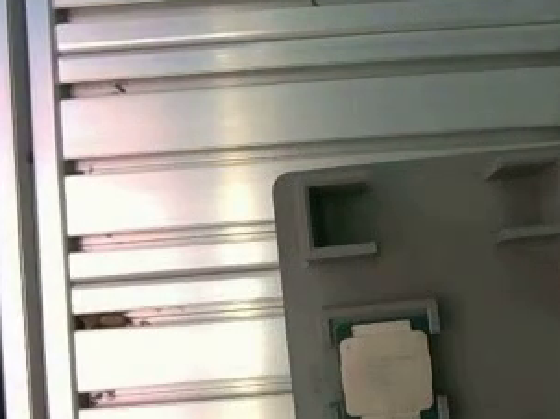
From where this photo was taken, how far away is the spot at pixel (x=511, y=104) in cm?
approximately 37.3 cm

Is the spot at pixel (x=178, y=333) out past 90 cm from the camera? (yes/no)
no

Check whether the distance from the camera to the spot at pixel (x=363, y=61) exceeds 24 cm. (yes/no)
yes

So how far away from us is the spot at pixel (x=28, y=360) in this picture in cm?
approximately 37.9 cm

